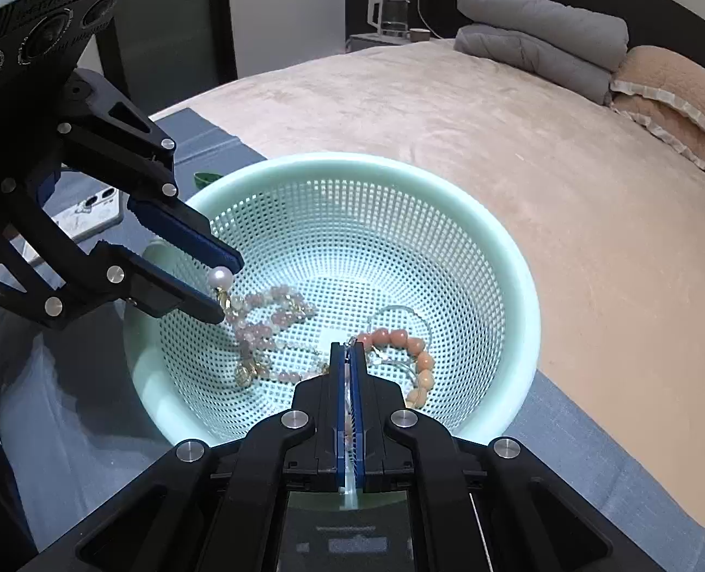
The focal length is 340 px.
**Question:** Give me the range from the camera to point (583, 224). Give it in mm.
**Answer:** 308

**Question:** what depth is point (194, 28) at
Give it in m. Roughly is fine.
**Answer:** 1.13

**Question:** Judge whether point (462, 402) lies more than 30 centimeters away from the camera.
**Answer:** No

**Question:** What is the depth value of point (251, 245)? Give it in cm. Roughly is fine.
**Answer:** 23

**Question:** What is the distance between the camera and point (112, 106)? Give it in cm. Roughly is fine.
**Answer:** 11

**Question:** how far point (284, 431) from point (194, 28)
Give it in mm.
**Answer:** 1819

